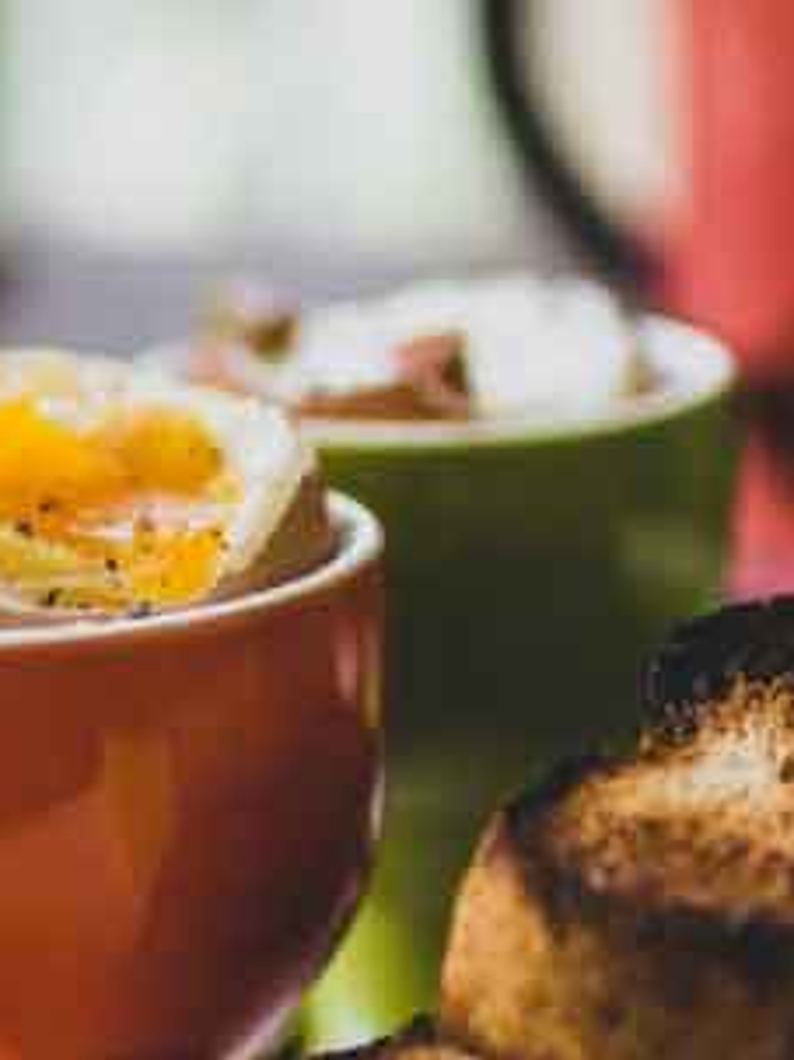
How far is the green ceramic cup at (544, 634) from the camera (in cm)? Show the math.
Opposite edges: (708, 337), (311, 1041)
Physical size ≈ 6.3 cm
Size in the image = √((708 − 311)² + (1041 − 337)²) = 808 px
Focal length ≈ 4070 px
Depth = focal length × physical size / size in the image = 4070 × 6.3 / 808 = 31.7 cm
